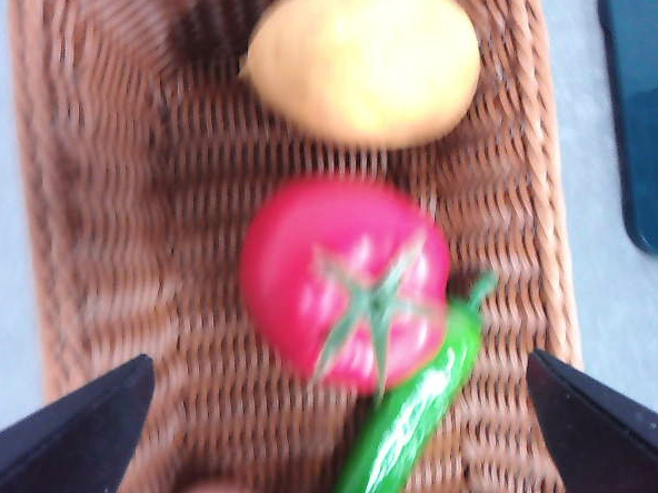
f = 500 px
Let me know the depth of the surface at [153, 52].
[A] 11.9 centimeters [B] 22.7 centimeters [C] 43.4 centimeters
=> [B]
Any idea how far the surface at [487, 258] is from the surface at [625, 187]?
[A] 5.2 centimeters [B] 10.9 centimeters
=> [B]
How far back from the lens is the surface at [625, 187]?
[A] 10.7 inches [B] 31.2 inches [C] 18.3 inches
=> [A]
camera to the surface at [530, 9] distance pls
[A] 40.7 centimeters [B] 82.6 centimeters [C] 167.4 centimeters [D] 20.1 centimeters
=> [D]
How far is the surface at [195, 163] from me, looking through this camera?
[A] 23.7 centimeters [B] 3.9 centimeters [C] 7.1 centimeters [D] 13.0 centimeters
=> [A]
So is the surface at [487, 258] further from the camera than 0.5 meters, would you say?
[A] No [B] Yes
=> [A]
